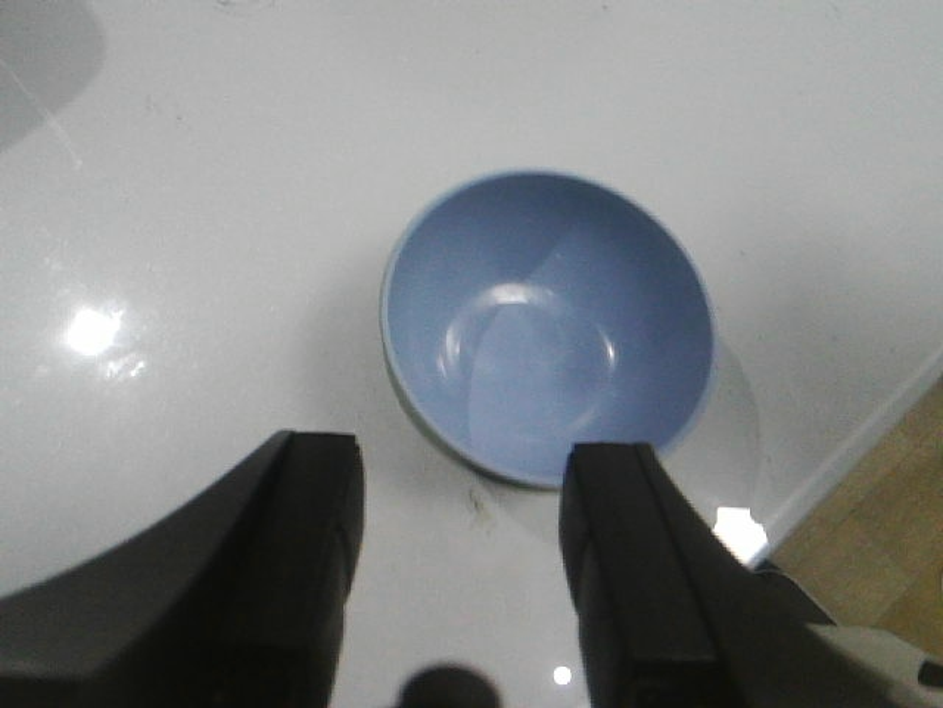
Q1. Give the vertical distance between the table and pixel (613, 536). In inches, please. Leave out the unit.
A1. 9.5

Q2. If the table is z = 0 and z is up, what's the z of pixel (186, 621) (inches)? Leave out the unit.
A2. 10.0

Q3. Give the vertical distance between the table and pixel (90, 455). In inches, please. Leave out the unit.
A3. 0.0

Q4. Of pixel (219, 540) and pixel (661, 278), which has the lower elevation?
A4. pixel (661, 278)

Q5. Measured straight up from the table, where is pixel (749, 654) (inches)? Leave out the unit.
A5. 10.1

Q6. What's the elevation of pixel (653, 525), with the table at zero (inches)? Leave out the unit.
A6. 9.4

